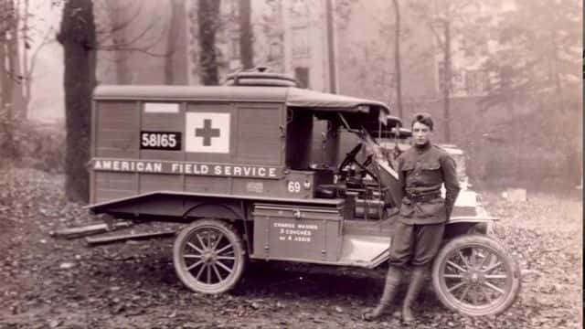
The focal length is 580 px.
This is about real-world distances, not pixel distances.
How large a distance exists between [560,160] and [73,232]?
16.7 feet

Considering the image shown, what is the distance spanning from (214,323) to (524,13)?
3953 mm

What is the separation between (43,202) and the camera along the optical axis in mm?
5594

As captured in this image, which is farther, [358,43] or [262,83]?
[358,43]

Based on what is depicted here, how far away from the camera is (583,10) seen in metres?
4.87

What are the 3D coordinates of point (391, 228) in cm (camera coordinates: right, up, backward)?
(84, -55, -492)

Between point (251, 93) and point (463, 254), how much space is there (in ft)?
7.35

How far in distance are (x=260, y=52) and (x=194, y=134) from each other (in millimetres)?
1398

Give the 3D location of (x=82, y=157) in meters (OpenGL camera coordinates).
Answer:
(-2.15, 0.07, -5.96)

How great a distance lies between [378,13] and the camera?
5.95 metres

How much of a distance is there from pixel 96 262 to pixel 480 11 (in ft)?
15.3

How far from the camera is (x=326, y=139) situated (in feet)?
18.9

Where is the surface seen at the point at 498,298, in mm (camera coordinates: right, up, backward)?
(1639, -1065, -4613)

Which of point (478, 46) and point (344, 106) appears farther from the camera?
point (478, 46)

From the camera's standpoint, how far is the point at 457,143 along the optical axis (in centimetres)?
721

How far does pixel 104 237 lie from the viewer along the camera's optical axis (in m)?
6.16

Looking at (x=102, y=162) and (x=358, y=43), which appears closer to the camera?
(x=102, y=162)

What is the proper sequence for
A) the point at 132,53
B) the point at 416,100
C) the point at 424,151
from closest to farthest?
the point at 424,151
the point at 132,53
the point at 416,100

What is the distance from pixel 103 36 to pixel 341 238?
2803 millimetres

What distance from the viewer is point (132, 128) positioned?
16.7 ft

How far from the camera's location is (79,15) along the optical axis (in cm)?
504

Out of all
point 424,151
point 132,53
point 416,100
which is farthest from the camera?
point 416,100

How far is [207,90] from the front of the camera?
495 cm
